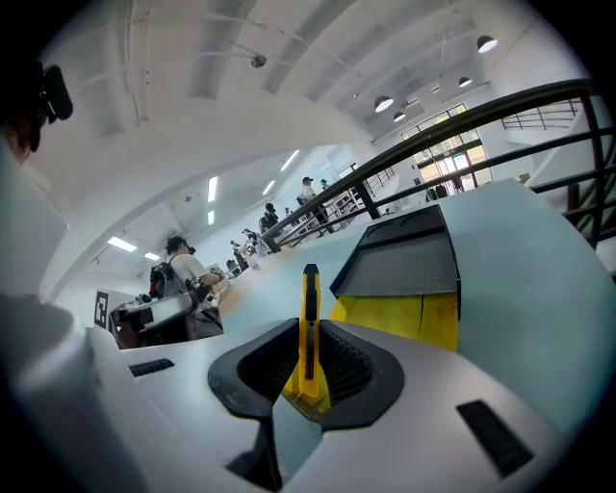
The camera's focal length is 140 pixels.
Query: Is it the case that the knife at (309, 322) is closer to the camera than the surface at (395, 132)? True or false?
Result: True
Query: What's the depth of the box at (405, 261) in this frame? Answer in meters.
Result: ~0.219 m
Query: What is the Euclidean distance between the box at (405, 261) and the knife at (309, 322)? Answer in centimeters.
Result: ~20.5 cm
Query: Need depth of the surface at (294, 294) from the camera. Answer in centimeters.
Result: ~49.4 cm
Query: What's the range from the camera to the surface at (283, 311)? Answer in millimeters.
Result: ~430 mm
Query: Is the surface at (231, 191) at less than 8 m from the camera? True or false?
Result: True
